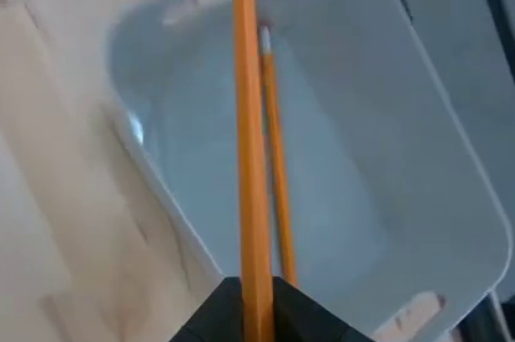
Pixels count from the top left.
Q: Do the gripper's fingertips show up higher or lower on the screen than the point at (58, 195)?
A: Lower
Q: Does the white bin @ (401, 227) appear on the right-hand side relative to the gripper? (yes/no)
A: Yes
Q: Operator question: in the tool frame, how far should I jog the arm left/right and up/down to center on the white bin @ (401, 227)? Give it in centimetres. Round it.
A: Right: 11 cm, then down: 4 cm
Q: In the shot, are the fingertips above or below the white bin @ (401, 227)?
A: Below
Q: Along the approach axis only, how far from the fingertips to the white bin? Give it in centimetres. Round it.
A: 14 cm
